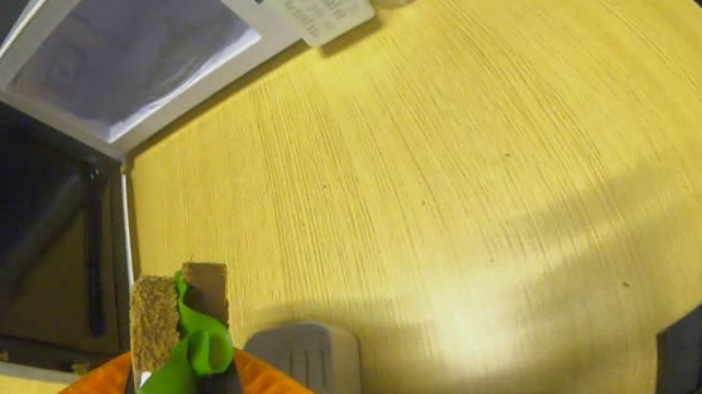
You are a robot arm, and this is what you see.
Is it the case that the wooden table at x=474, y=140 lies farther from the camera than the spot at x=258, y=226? no
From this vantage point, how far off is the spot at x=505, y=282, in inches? approx. 10.0 inches
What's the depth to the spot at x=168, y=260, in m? approx. 0.392 metres
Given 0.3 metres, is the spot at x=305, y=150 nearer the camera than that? no
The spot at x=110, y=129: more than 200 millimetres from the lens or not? yes
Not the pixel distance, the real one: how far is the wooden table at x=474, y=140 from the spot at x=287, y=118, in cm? approx. 18.5 centimetres
